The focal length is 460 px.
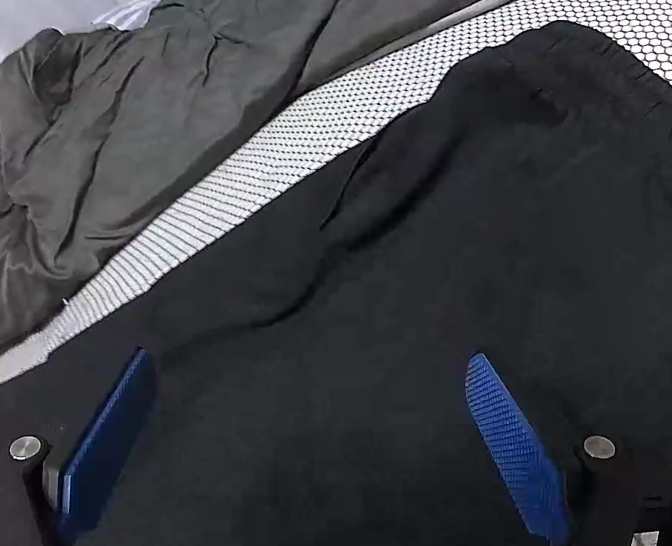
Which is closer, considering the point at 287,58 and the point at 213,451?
the point at 213,451

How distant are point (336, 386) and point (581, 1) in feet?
1.201

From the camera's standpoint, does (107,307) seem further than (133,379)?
Yes

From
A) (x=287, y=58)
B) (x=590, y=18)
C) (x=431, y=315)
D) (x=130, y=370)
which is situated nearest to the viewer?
(x=130, y=370)

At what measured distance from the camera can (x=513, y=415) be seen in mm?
89

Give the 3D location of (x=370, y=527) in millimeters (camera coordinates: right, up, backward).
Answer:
(14, -96, -153)

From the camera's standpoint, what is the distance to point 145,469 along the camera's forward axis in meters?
0.226

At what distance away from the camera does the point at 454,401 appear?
0.170 meters

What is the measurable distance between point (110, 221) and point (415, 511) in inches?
19.08

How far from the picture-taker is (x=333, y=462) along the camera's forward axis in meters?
0.179

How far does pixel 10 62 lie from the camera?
0.620 metres

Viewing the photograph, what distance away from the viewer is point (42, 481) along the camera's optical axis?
0.061m

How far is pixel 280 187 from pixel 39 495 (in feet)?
1.099

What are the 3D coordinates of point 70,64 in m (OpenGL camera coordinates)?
(-0.455, 0.353, -0.628)

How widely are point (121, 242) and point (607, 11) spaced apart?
558 mm

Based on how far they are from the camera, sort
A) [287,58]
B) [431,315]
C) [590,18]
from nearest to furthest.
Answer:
[431,315]
[590,18]
[287,58]

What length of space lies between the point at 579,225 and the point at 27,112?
78.5 cm

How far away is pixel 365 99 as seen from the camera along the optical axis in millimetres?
391

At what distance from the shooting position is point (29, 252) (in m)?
0.507

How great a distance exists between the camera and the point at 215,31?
524 millimetres

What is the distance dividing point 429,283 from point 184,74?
45.7 centimetres

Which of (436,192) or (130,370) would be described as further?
(436,192)

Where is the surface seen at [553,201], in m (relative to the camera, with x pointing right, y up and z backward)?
(0.102, 0.031, -0.195)
